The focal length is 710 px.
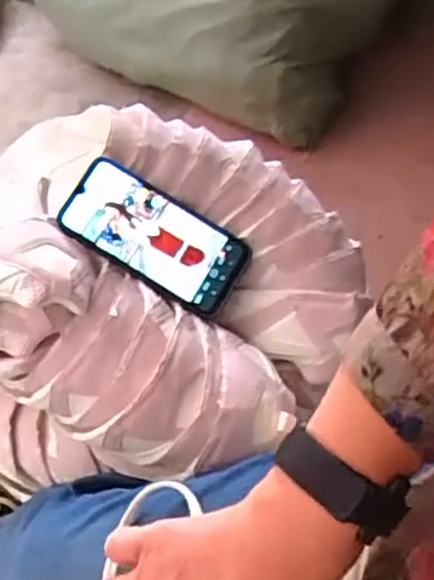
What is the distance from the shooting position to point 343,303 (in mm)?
654

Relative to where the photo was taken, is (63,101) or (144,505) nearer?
(144,505)

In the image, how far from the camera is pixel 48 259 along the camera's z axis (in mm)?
563

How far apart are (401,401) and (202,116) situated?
3.483 feet

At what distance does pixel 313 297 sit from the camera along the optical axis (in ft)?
2.121

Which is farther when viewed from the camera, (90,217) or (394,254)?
(394,254)

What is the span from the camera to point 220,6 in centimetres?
113.0

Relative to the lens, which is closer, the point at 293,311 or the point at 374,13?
the point at 293,311

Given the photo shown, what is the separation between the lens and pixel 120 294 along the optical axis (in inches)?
23.10

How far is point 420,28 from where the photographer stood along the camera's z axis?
138.6cm

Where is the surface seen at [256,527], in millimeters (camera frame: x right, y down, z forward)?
(18, 112, 343)

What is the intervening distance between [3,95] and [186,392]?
1068 millimetres

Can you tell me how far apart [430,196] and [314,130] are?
249 millimetres

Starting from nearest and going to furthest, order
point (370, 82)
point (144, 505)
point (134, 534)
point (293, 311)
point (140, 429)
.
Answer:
point (134, 534), point (144, 505), point (140, 429), point (293, 311), point (370, 82)

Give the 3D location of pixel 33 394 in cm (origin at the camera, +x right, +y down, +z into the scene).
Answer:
(-15.7, 8.8, 59.6)

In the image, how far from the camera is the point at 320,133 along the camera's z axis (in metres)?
1.277

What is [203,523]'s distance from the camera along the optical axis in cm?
36.9

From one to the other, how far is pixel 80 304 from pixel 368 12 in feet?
2.969

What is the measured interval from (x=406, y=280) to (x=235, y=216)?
32.0 cm

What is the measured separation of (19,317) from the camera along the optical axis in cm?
55.8

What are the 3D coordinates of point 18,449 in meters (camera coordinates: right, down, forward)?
(-0.204, 0.164, 0.721)

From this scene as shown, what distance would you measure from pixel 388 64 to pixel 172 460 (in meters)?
1.002

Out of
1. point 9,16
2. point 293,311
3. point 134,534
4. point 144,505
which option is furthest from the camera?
point 9,16
